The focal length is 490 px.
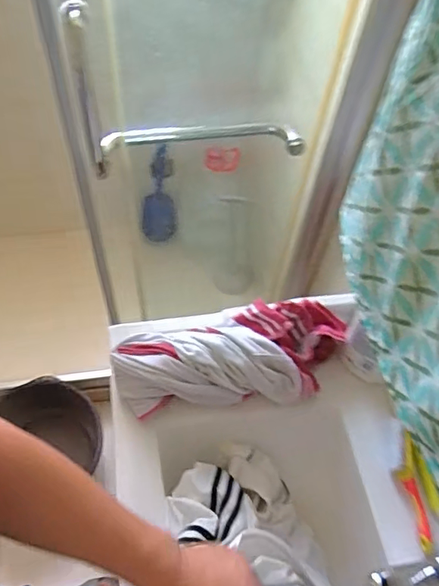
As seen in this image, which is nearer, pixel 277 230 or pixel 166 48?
pixel 166 48

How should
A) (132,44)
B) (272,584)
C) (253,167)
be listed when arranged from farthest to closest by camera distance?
(253,167) → (132,44) → (272,584)

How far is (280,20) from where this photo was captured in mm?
1221

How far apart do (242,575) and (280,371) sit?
305 mm

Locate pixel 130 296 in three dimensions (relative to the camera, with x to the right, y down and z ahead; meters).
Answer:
(-0.394, 0.014, 2.078)

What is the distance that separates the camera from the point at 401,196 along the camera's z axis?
464 mm

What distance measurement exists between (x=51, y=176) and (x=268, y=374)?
4.525 feet

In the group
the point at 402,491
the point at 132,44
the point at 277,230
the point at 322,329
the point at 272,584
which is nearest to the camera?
the point at 272,584

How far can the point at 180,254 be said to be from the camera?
1.957m

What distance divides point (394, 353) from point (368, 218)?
5.51 inches

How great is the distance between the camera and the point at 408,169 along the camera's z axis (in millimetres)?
452

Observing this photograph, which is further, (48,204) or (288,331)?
(48,204)

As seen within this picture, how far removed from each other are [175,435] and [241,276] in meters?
1.217

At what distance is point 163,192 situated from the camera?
178.5 centimetres

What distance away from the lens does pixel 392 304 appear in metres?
0.507

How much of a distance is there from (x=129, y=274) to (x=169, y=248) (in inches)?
8.69

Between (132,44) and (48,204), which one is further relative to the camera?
(48,204)

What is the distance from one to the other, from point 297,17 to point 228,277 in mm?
967

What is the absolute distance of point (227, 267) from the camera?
1924 mm

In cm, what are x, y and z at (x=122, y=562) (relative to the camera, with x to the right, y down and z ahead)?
(-9.2, 25.3, 44.7)

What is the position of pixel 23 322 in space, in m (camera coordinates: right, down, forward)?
(-0.717, 0.108, 1.703)

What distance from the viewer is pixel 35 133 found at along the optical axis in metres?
1.643

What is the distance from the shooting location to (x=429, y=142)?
1.383ft
